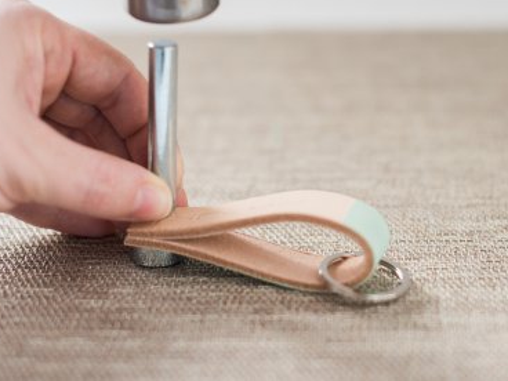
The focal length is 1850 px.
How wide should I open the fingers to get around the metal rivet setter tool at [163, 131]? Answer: approximately 0.3in
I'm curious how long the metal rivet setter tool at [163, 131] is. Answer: approximately 2.8in
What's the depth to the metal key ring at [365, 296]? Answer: approximately 22.6in
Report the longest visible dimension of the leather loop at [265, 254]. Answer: approximately 3.2in
